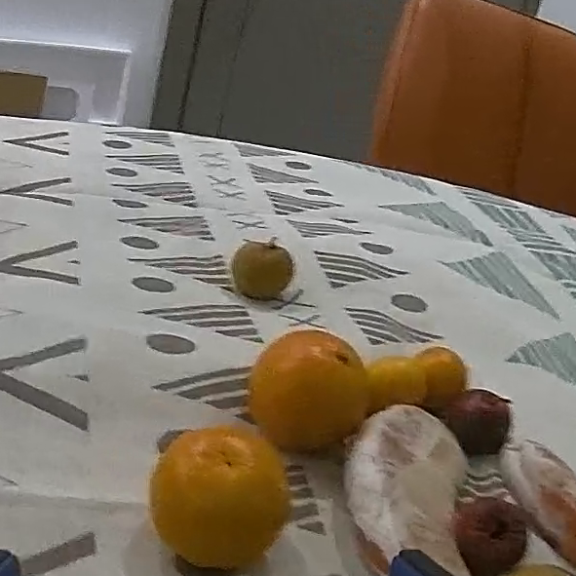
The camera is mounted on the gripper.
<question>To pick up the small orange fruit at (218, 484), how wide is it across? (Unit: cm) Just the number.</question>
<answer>3.7</answer>
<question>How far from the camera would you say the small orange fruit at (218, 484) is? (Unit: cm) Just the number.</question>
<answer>18.2</answer>
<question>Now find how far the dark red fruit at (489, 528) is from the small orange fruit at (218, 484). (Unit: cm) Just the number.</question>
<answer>8.8</answer>
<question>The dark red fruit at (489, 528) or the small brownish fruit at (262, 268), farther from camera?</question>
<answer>small brownish fruit</answer>
